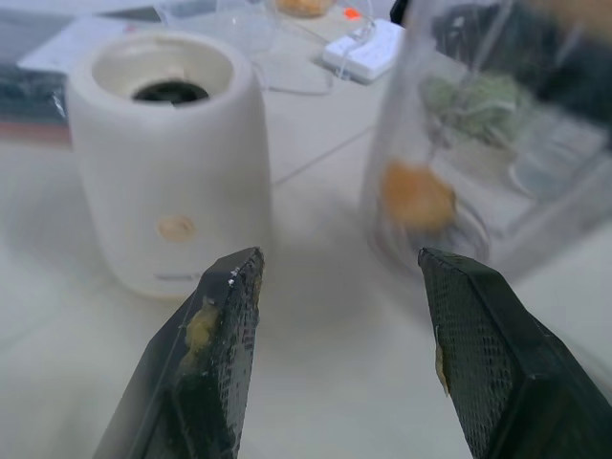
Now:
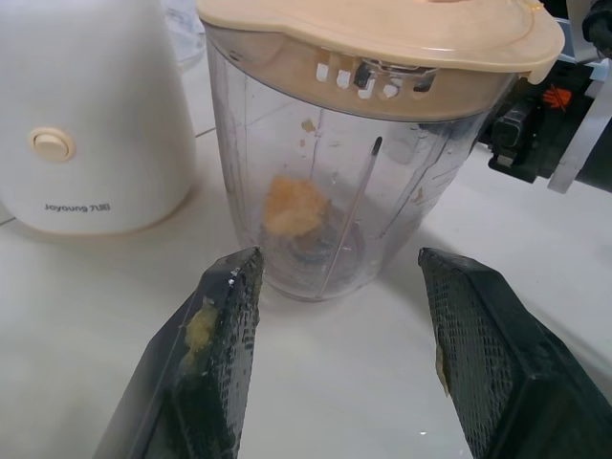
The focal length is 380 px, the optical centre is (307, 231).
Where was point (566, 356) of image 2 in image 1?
on the gripper
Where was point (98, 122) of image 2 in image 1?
[215, 207]
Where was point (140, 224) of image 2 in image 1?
hidden
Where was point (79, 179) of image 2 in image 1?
[190, 253]
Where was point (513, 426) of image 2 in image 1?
on the gripper
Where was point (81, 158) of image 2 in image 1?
[196, 236]
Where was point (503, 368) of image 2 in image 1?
on the gripper
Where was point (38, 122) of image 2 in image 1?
[166, 210]
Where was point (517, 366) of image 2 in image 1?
on the gripper
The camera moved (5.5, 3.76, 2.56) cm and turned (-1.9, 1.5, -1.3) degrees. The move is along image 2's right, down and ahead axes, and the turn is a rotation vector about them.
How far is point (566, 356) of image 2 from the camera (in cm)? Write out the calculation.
Match in image 1: it moves with the camera, so can't triangulate
Depth: about 6.0 cm
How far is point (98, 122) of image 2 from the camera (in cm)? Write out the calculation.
Match in image 1: (215, 207)
Lens distortion: small
Corrected for the turn = (215, 207) rotated by (1.9, -1.5, 1.3) degrees = (205, 192)
Parallax in x = 205 - 98 = 107 px
Pixels from centre = 205 - 307 = -102 px
Depth = (focal length * move right - pixels from centre * move ahead) / parallax = (380 * 5.5 - (-102) * 2.56) / 107 = (2090 - (-261.12)) / 107 = 2351.12 / 107 = 22.0 cm
